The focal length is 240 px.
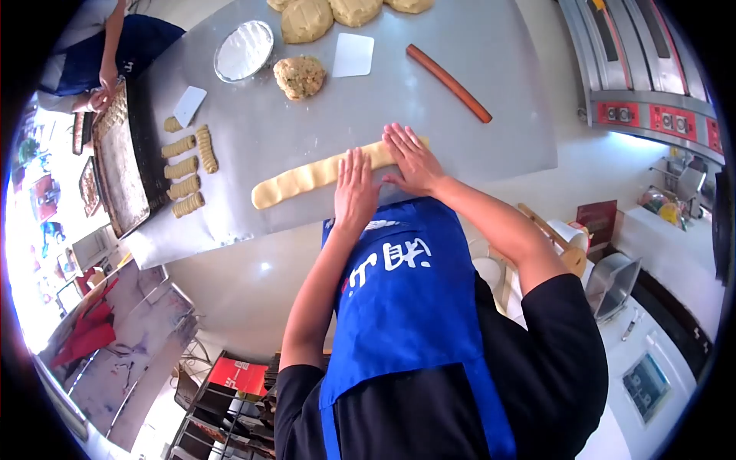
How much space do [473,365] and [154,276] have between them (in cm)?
252.3

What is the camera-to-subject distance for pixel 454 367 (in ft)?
0.628

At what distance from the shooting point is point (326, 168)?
0.571m

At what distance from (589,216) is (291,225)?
2040 millimetres

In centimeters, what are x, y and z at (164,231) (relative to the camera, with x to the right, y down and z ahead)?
(-78.8, 2.2, 65.3)

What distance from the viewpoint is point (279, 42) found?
0.459 m

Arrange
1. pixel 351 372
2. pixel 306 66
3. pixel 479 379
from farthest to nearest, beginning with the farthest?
pixel 306 66
pixel 351 372
pixel 479 379

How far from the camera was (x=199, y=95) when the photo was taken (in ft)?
1.643

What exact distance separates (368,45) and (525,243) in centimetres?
56.6

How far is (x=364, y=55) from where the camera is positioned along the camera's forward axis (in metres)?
0.476

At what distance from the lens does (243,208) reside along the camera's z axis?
63.0 centimetres

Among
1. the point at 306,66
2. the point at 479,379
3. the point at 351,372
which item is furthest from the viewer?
the point at 306,66

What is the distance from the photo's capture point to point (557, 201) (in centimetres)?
133.3

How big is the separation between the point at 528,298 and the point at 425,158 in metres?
0.371

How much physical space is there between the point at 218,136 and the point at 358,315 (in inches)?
24.99

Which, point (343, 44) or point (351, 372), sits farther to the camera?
point (343, 44)

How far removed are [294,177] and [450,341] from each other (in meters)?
0.520

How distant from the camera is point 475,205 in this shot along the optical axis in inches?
17.07

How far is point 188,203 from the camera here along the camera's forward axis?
23.88 inches

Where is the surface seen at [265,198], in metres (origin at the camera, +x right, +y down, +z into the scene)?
(-0.284, -0.075, 0.595)

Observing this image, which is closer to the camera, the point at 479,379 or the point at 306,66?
the point at 479,379

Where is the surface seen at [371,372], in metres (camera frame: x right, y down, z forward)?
(0.001, 0.151, 0.211)

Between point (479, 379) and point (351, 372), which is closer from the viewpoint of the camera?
point (479, 379)
